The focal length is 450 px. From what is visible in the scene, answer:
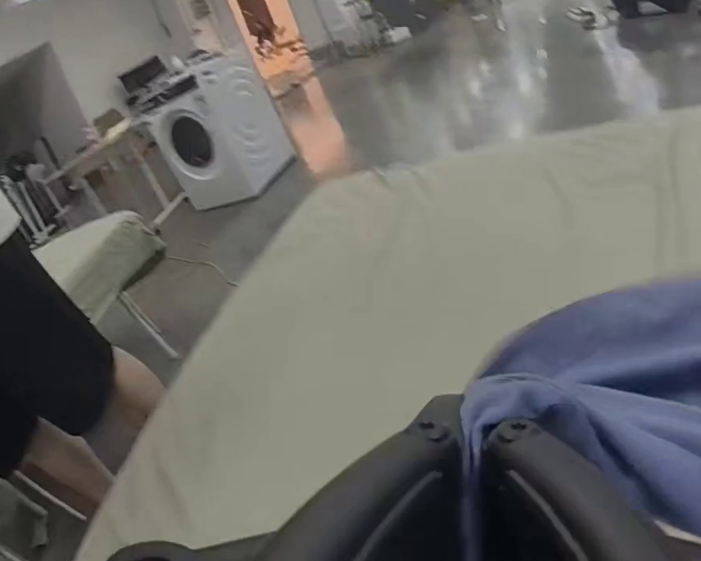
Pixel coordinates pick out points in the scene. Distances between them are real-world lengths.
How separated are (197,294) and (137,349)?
0.382 meters

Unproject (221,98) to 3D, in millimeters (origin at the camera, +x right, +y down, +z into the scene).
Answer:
(-797, -1017, 2466)

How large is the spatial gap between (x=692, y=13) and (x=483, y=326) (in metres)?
3.831

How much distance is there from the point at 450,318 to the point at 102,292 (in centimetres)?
116.2

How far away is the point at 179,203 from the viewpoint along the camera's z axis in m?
3.410

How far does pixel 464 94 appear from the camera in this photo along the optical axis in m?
2.804

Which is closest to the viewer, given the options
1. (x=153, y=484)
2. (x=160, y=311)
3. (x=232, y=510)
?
(x=232, y=510)

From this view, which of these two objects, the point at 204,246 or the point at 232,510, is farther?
the point at 204,246

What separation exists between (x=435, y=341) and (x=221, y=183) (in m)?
2.440

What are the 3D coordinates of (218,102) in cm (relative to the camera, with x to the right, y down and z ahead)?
(-80.7, -98.4, 244.6)

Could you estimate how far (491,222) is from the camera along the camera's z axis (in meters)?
0.732

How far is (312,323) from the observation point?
2.425 ft

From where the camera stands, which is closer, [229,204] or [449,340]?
[449,340]

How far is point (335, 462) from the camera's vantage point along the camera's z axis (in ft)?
1.687

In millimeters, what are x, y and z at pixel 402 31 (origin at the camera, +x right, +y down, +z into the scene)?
(588, -3412, 5554)

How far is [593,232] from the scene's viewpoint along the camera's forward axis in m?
0.596

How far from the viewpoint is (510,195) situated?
773 millimetres

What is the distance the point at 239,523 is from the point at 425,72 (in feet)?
12.966

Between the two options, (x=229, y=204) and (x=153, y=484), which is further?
(x=229, y=204)

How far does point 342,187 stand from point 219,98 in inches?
67.72

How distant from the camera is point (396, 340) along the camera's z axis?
0.623 metres

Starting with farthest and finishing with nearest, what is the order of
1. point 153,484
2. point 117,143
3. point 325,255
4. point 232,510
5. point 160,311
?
1. point 117,143
2. point 160,311
3. point 325,255
4. point 153,484
5. point 232,510

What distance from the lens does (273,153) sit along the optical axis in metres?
2.876
